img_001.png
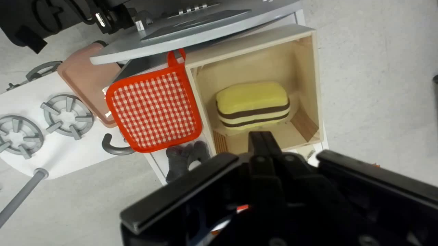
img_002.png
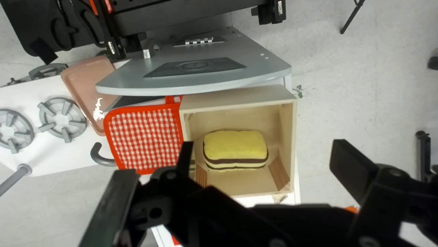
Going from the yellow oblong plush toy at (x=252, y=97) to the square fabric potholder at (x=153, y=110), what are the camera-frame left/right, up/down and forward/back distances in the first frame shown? left by 0.124 m; down by 0.013 m; forward by 0.032 m
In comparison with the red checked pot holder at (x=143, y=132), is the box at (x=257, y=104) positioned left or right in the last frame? right
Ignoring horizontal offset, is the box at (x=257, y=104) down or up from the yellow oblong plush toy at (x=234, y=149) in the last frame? up
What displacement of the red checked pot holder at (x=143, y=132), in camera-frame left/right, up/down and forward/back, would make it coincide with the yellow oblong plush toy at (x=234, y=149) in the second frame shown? right by 0.125 m; down by 0.020 m; back by 0.029 m
